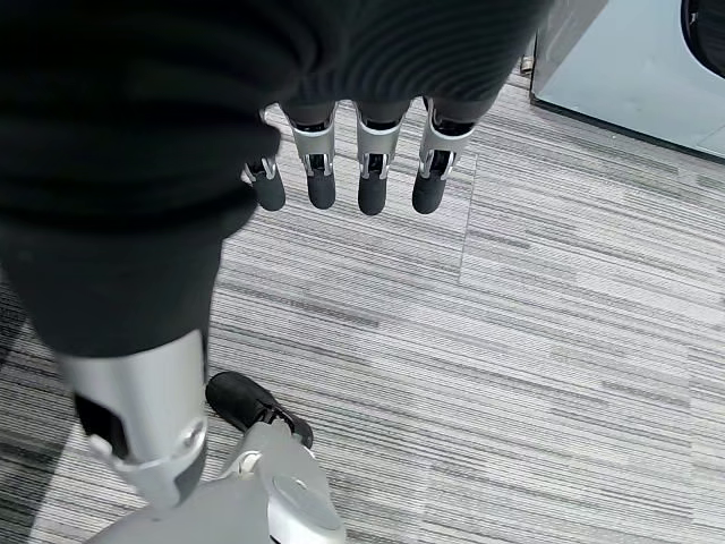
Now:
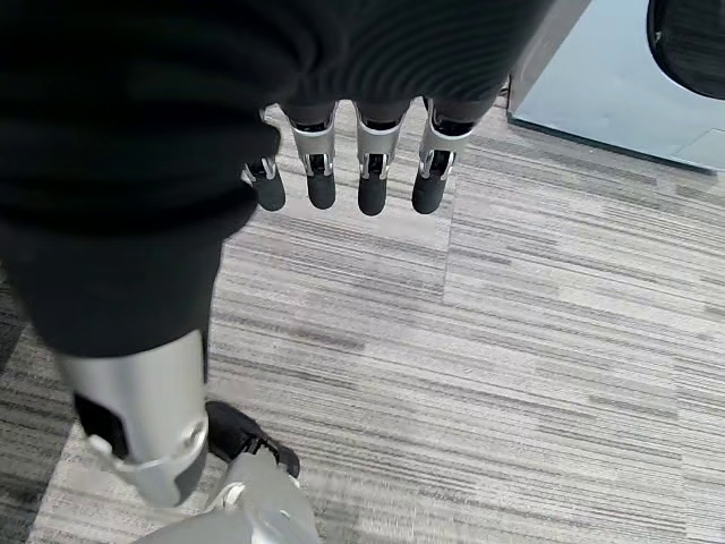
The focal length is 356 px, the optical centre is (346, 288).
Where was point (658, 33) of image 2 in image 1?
[694, 14]
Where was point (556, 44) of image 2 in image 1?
[586, 23]
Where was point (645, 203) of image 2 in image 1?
[666, 192]
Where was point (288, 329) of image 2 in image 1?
[303, 304]
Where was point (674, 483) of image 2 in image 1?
[683, 469]
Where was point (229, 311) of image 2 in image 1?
[244, 283]
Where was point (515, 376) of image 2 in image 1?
[530, 360]
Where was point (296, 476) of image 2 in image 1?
[309, 447]
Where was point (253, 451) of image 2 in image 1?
[268, 421]
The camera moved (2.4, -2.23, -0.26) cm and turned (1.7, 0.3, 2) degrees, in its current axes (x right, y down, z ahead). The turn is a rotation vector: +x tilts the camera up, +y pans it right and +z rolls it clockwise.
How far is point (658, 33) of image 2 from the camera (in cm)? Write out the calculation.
Same point in image 1: (694, 14)
Lens distortion: too large to triangulate
Depth by eye ~ 55.7 cm
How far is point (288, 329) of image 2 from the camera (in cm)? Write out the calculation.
Same point in image 1: (303, 304)
Lens distortion: small
With the camera's turn undone = (303, 304) rotated by (-1.7, -0.3, -2) degrees = (302, 316)
Disparity in x = 302 - 288 = 14 px
Pixels from centre = 302 - 346 = -44 px
Depth = (focal length * move right - pixels from centre * move ahead) / disparity = (356 * 2.4 - (-44) * (-0.26)) / 14 = (854.4 - 11.44) / 14 = 842.96 / 14 = 60.2 cm
